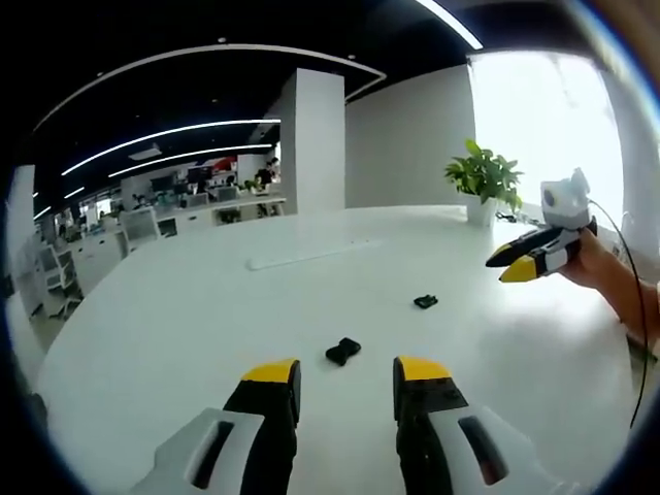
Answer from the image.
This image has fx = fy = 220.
Which lies at the greater depth: the thin white strip located at [307, 255] or the potted plant located at [483, 180]? Reply in plain English.
My answer is the potted plant.
How far off is the thin white strip located at [307, 255] from the white pillar located at [312, 139]? Reply in plain English.
They're about 228.1 centimeters apart.
How far off is the white pillar located at [312, 139] from whoever took this picture? Reply in plain English.
The white pillar located at [312, 139] sits about 225.4 centimeters away.
Which one is closer to the lens, the white table located at [155, 309] or the spot at [215, 375], in this image? Reply in plain English.
Going with the spot at [215, 375].
How far from the potted plant located at [483, 180] is the white table located at [155, 309]? Reply in plain English.
Around 99.6 centimeters.
Verify: the spot at [495, 319] has smaller depth from the camera than the spot at [348, 198].
yes
Camera-to-spot at [436, 264] range? Reply in plain English.
Approximately 38.0 centimeters.
